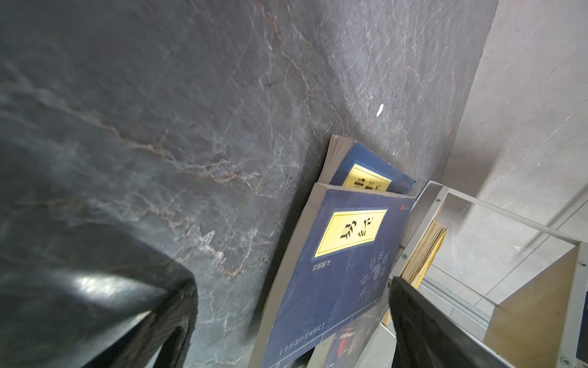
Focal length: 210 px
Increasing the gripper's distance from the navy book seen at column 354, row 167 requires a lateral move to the left.
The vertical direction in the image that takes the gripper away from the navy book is down.
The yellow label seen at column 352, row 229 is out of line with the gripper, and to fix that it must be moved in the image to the left.
